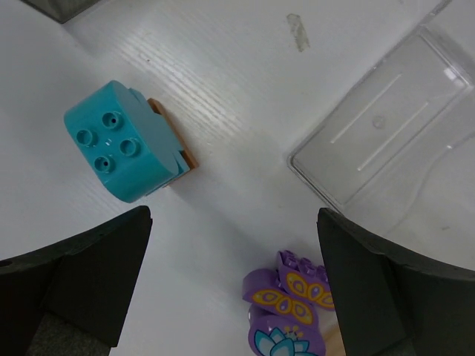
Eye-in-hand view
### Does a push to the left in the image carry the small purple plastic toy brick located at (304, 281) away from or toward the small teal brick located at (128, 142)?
toward

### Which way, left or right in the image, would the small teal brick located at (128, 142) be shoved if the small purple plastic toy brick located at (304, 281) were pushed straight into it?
left

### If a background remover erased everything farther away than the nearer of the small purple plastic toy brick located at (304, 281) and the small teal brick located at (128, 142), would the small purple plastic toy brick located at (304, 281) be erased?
yes

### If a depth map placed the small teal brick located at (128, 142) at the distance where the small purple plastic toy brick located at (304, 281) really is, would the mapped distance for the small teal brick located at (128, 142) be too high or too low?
too high

